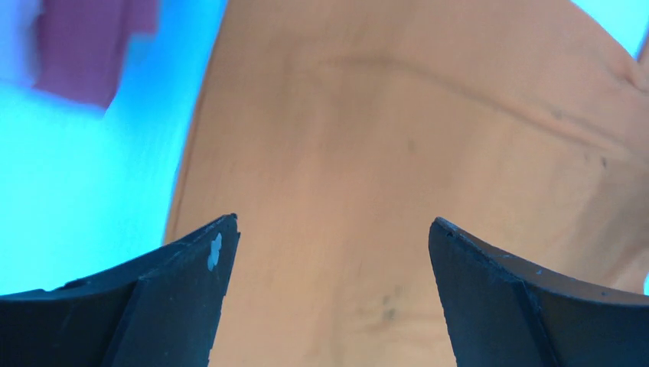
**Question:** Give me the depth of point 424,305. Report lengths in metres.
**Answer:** 0.340

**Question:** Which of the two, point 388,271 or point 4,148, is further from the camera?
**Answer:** point 388,271

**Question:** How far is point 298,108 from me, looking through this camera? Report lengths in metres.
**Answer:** 0.230

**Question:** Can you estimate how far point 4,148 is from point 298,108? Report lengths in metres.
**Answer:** 0.171

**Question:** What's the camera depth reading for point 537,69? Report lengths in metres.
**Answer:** 0.284

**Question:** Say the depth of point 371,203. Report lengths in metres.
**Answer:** 0.276

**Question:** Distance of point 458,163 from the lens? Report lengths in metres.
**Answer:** 0.290

